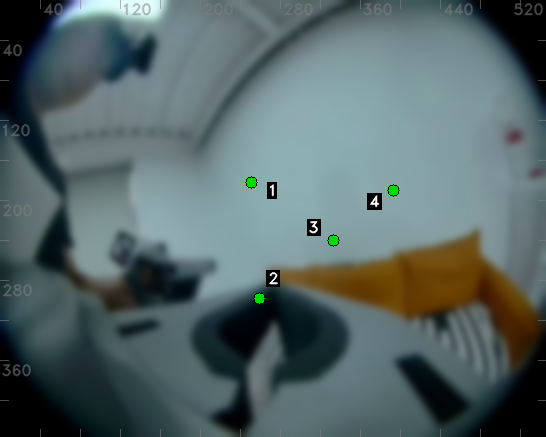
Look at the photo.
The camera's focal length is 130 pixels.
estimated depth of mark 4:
58.8 cm.
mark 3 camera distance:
87.2 cm.
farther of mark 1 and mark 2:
Mark 1.
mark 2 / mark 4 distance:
89.6 cm.
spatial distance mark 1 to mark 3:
94.2 cm.
